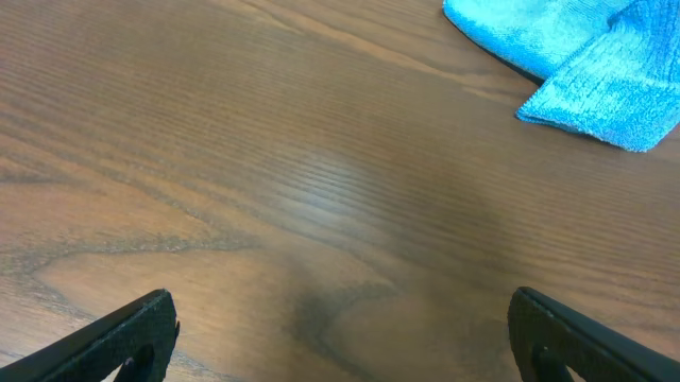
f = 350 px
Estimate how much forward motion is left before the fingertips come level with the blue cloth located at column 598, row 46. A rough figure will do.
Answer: 0.23 m.
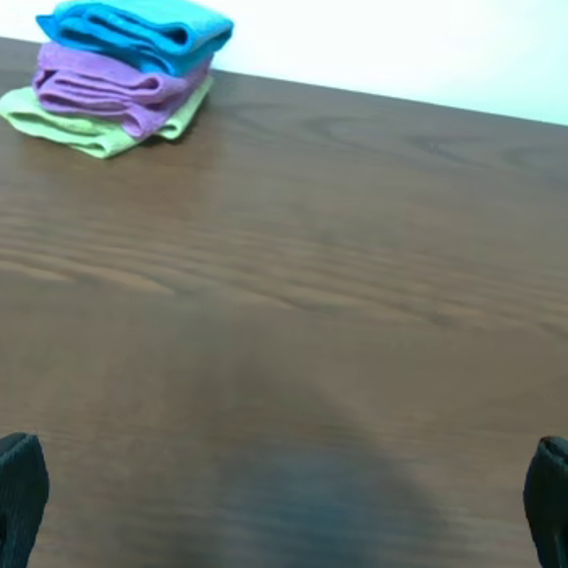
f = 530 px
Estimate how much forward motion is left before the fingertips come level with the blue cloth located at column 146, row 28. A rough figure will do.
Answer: 0.37 m.
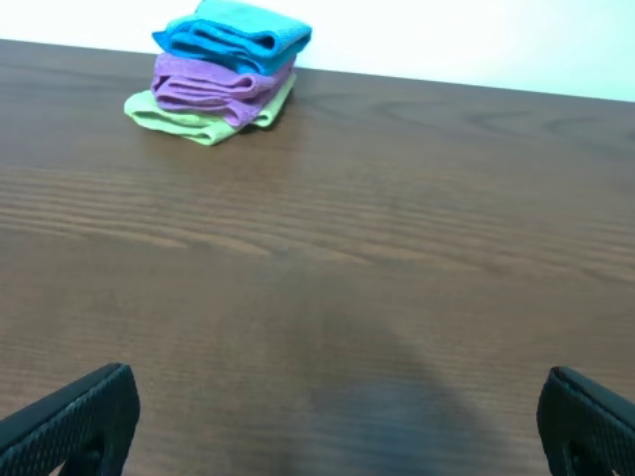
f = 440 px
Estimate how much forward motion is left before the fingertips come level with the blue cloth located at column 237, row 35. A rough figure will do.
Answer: 0.37 m.
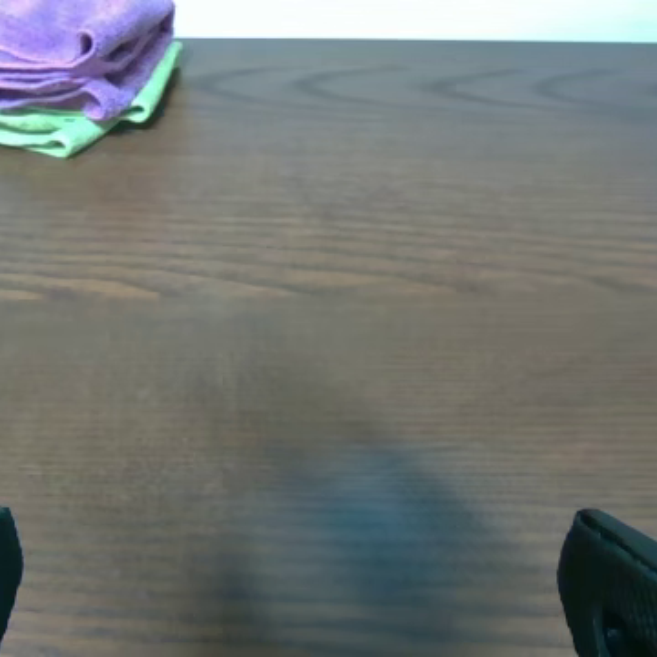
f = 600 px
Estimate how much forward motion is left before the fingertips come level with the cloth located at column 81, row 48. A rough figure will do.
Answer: 0.36 m.
